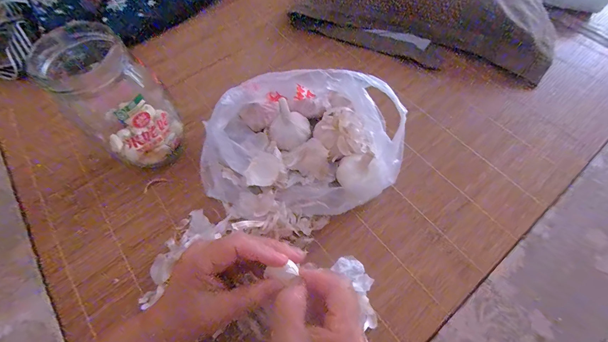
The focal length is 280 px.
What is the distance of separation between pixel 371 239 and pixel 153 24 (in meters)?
0.547

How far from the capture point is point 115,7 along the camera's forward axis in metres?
0.494

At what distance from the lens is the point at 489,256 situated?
0.316m

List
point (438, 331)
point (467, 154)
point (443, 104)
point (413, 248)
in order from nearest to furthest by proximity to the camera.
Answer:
point (438, 331) → point (413, 248) → point (467, 154) → point (443, 104)

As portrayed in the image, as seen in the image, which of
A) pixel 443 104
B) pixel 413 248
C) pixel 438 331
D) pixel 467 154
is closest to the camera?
pixel 438 331

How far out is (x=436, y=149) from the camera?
38.2cm

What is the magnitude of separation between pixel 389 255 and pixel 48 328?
0.374m

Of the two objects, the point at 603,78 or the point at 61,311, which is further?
the point at 603,78

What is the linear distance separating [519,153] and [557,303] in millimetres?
183

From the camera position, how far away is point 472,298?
0.976 feet

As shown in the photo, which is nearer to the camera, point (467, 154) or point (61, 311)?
point (61, 311)

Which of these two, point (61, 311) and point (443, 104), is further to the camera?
point (443, 104)

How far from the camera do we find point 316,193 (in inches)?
13.69

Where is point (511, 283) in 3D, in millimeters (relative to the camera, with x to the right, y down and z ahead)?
(224, 122, 305)

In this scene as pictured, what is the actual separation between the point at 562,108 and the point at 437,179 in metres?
0.234

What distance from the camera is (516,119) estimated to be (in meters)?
0.406

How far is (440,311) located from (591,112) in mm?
374

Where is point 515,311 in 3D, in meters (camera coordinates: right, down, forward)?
(0.220, 0.145, 0.294)

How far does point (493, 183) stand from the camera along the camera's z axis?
1.178 feet

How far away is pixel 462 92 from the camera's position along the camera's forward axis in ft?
1.413

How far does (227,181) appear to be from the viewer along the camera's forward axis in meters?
0.357

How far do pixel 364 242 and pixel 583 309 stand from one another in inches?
9.01

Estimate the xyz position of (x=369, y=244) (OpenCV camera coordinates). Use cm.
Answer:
(7.6, 8.6, 32.9)
